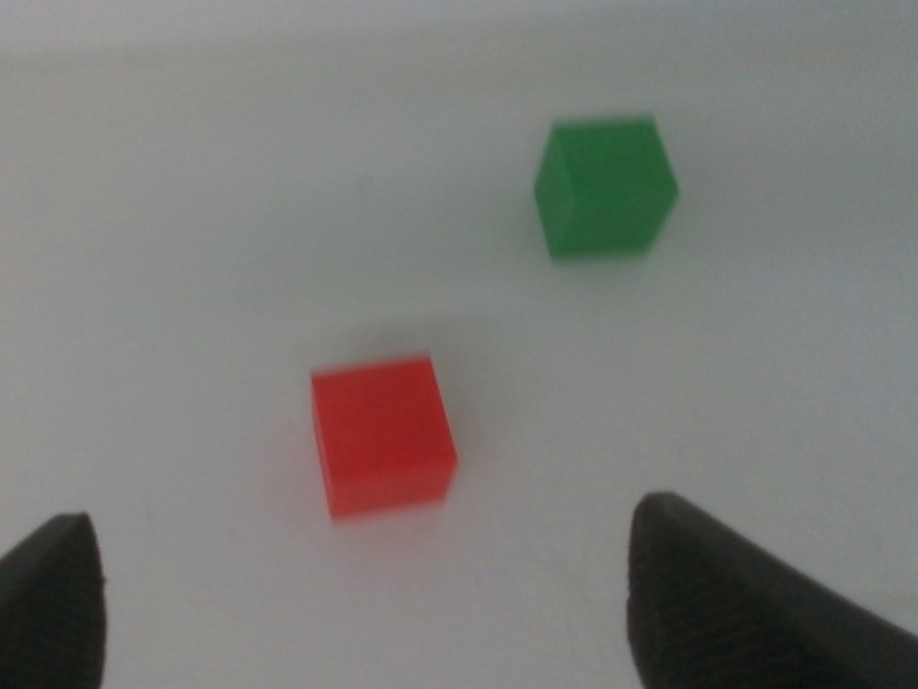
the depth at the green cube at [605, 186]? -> 40.6 centimeters.
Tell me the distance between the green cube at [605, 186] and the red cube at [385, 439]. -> 17.0 centimeters.
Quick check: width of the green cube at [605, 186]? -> 7.3 centimeters.
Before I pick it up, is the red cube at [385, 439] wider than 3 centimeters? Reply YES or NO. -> YES.
